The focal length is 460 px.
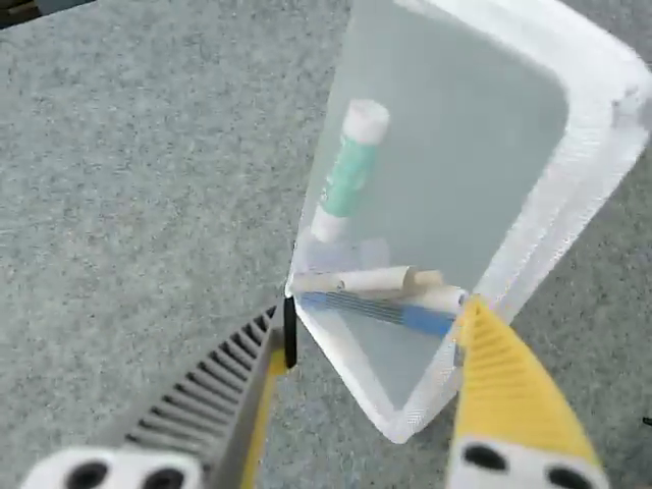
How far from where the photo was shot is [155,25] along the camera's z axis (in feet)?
1.267

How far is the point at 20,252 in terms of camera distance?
0.320m

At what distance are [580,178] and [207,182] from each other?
26.8 cm

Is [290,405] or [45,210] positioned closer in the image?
[290,405]

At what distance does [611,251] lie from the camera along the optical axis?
34.3cm

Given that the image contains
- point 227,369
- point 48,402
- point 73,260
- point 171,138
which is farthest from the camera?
point 171,138

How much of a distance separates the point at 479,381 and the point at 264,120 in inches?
11.65

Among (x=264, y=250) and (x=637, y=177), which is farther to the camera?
(x=637, y=177)

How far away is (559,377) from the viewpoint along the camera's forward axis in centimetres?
31.3

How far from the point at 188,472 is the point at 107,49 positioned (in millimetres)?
388

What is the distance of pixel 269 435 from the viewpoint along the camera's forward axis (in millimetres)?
289

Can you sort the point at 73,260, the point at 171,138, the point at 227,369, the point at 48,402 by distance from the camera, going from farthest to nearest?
the point at 171,138, the point at 73,260, the point at 48,402, the point at 227,369

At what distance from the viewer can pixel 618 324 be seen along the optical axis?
0.326 m

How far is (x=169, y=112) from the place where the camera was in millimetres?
361

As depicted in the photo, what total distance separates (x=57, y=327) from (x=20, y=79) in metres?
0.202

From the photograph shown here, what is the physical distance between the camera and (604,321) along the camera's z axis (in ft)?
1.070

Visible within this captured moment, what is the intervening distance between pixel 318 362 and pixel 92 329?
0.493ft

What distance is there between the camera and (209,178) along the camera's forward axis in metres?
0.344

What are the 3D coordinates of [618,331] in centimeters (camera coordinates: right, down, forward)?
(21.3, 6.5, 32.4)

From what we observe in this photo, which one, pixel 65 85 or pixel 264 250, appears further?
pixel 65 85

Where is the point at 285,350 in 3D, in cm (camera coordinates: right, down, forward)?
(-0.7, 2.8, 11.5)

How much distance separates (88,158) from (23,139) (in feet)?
0.170

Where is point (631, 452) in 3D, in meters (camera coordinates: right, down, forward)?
(0.206, 0.140, 0.300)
